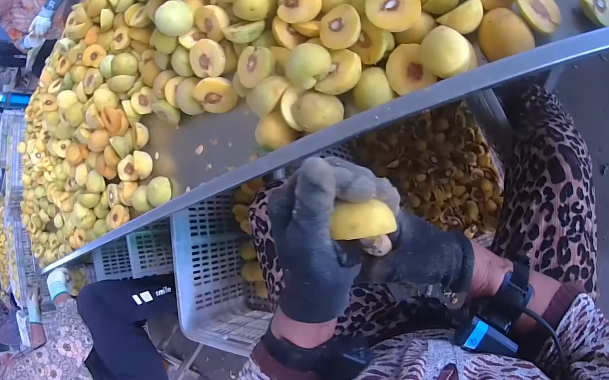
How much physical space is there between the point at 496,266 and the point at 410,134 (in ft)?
1.627

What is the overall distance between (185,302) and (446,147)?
75.8cm

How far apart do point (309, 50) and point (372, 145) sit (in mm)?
427

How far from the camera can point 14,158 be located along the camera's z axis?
1.187 m

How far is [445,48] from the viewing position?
29.2cm

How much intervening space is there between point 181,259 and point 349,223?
0.665 meters

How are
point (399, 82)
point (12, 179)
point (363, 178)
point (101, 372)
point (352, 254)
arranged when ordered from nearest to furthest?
point (363, 178) → point (352, 254) → point (399, 82) → point (101, 372) → point (12, 179)

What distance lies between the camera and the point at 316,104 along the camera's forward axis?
0.375 m

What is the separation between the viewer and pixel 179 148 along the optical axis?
1.923ft

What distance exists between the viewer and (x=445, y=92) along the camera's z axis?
303 mm

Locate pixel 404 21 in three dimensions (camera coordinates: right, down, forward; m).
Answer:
(0.119, -0.187, 0.307)

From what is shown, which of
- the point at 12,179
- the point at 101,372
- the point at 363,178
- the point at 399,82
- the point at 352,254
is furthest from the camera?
the point at 12,179

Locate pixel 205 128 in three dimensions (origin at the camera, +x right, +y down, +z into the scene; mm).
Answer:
(-174, -114, 548)

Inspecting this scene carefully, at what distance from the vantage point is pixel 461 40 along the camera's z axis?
0.963 feet

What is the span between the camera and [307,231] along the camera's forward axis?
0.755 feet

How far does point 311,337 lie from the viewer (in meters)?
0.267

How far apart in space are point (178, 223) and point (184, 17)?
0.522 meters

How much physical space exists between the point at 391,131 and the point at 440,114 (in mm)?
128

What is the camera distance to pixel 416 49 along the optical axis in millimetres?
330

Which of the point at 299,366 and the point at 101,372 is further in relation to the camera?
the point at 101,372

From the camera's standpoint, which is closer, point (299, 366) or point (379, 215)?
point (379, 215)

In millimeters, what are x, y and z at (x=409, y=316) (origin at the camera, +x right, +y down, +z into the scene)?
(152, 169, 403)

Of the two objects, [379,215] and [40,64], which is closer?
[379,215]
